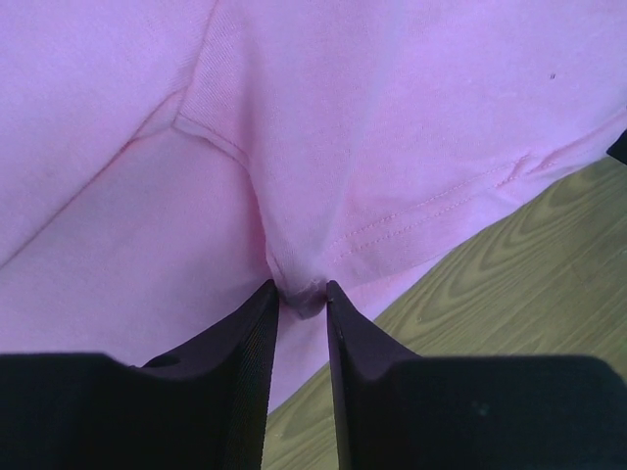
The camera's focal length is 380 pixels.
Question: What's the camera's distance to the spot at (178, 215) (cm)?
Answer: 12 cm

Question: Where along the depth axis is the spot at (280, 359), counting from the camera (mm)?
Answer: 159 mm

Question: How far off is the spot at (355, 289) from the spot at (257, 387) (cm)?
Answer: 7 cm

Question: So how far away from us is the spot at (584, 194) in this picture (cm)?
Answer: 19 cm

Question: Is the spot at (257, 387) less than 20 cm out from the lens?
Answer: yes

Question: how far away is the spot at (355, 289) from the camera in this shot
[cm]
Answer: 15 cm

